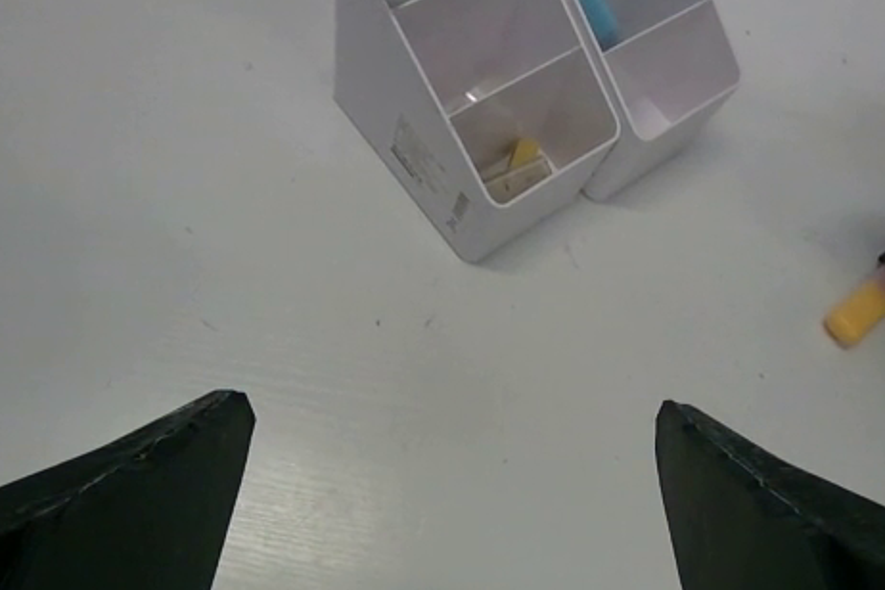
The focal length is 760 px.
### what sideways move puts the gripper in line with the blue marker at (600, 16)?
Right by 7.1 cm.

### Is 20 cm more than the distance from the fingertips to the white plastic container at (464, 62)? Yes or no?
No.

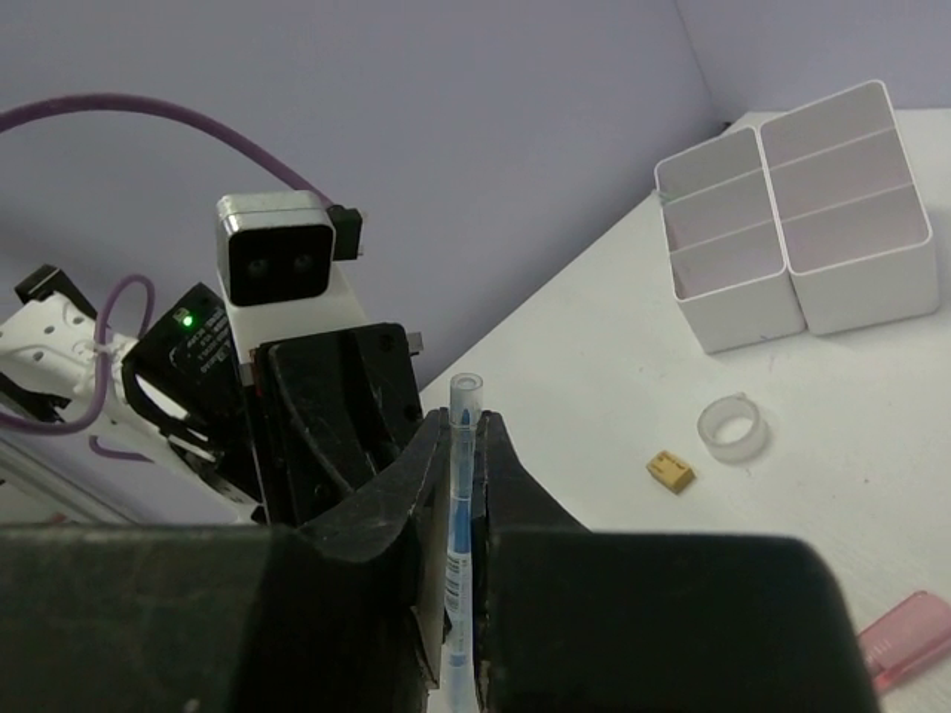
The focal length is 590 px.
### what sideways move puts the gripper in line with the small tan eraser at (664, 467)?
Right by 14.8 cm.

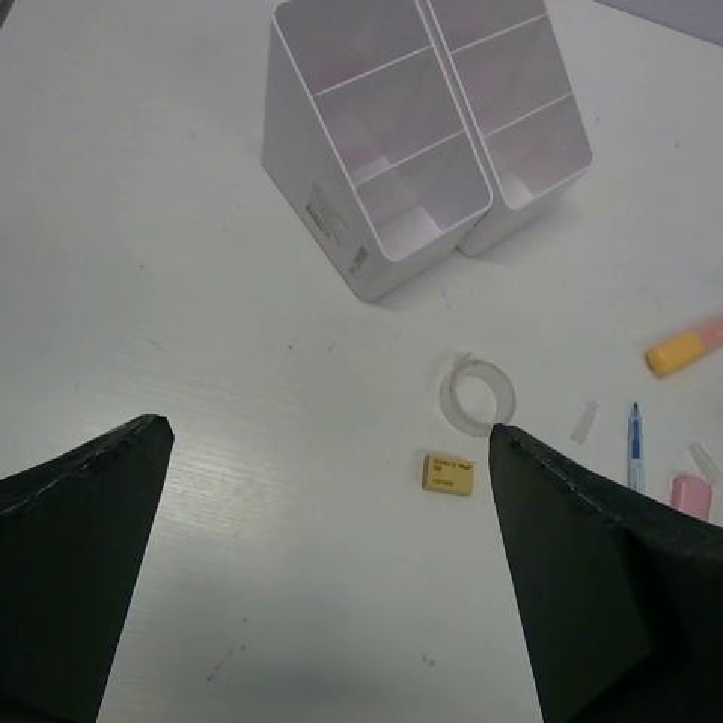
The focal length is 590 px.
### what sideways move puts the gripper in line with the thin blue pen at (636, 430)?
Right by 22.2 cm.

